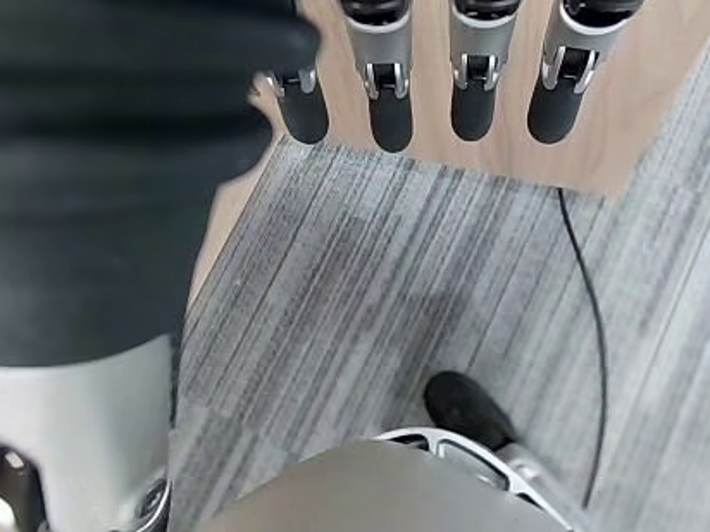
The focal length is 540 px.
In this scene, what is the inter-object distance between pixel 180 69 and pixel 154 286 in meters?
0.027

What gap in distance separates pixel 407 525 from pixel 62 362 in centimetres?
10.5

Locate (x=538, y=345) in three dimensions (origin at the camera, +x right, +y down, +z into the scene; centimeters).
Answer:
(20.4, 8.8, 60.1)

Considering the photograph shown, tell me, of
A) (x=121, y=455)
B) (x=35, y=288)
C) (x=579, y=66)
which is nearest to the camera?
(x=35, y=288)

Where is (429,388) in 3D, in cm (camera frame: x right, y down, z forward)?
(8.3, 13.6, 60.6)

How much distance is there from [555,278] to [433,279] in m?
0.138

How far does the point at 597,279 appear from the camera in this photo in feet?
1.974

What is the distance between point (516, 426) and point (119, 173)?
1.970ft

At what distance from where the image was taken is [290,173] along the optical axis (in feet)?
2.306

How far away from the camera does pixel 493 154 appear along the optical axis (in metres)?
0.561

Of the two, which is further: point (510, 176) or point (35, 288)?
point (510, 176)

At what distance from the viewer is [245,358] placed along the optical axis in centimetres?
66.6

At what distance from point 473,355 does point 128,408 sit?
22.24 inches

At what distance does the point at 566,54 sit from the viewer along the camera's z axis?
139 millimetres

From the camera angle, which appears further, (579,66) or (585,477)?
(585,477)

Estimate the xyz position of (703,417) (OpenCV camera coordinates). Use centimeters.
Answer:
(35.9, 15.6, 55.6)

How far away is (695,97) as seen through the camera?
2.028 feet

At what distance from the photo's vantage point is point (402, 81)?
0.170 meters

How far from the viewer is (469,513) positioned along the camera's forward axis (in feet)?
0.500

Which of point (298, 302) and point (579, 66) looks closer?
point (579, 66)

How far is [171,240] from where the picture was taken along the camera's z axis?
6.5 centimetres

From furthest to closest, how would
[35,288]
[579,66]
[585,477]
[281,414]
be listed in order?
[281,414] → [585,477] → [579,66] → [35,288]

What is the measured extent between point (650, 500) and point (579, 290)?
222 mm
